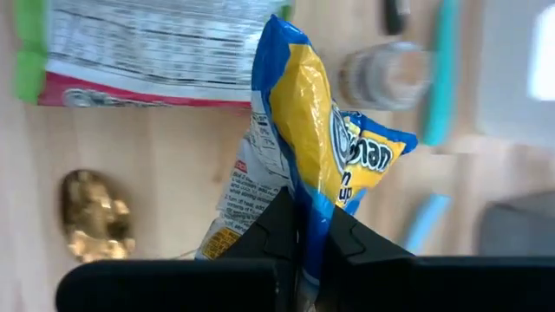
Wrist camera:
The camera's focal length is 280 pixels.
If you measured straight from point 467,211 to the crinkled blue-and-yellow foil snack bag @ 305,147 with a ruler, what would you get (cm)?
26.6 centimeters
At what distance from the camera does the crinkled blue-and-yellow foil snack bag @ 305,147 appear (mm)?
79 millimeters
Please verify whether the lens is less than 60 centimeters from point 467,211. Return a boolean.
true
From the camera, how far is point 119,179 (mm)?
190 millimeters
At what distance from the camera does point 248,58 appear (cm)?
15.4 centimeters
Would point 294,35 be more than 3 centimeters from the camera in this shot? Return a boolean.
true
